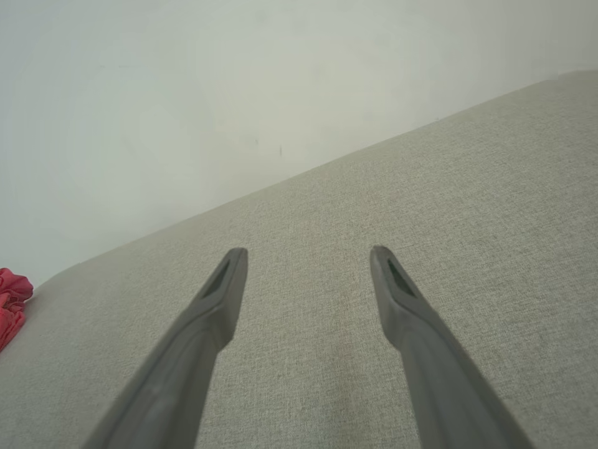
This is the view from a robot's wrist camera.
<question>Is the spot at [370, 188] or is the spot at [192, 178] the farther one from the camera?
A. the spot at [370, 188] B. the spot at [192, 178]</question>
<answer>B</answer>
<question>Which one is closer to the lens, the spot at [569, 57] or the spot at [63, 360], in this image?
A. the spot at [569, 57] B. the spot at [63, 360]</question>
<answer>B</answer>
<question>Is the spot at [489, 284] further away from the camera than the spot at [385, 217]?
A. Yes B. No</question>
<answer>B</answer>
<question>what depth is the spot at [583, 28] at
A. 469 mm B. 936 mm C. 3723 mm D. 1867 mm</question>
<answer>A</answer>
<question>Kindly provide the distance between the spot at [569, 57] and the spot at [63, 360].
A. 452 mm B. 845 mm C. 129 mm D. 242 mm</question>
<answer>B</answer>
